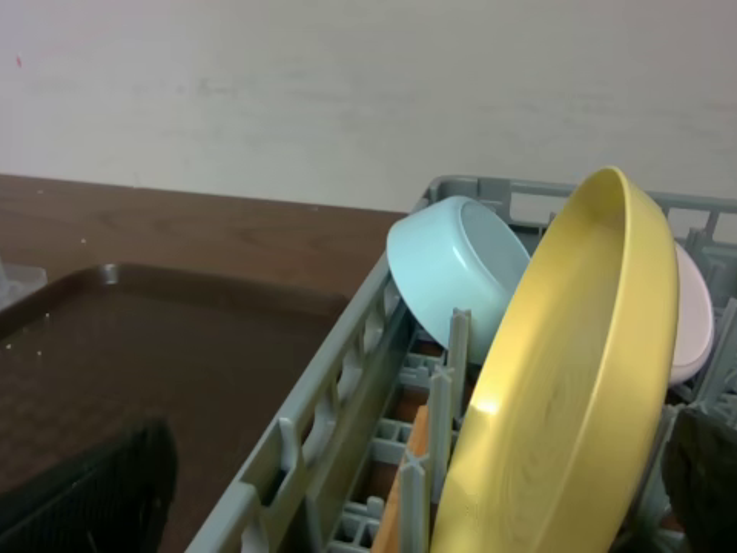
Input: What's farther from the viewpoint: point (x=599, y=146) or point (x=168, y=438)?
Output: point (x=599, y=146)
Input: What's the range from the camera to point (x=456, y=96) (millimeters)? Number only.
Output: 542
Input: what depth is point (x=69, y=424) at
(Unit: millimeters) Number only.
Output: 343
